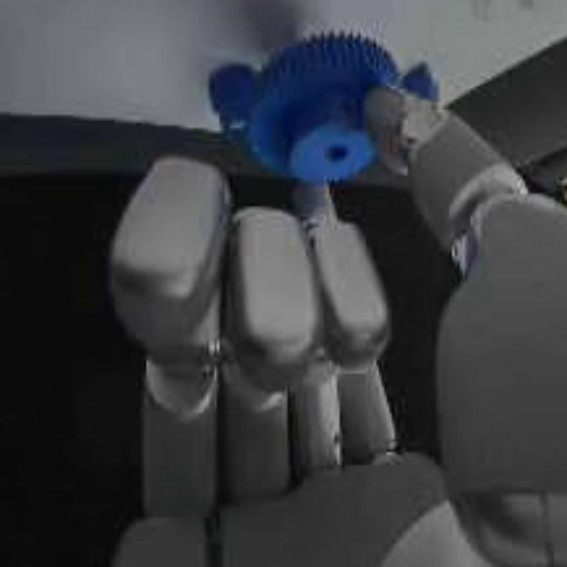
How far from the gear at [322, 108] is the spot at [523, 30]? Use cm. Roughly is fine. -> 14
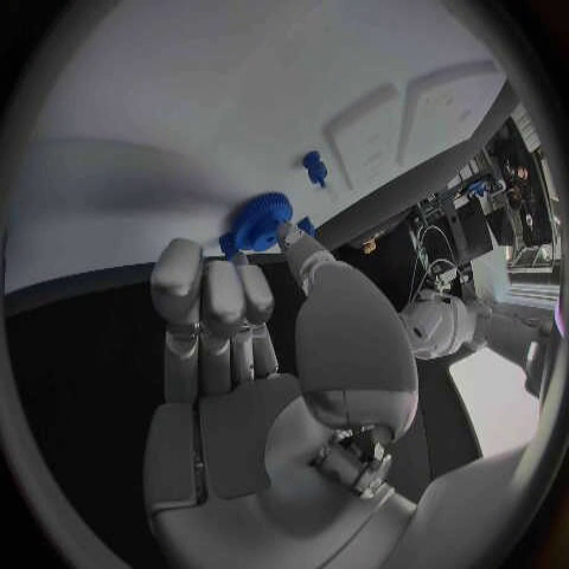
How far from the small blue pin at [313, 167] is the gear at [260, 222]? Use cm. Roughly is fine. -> 6
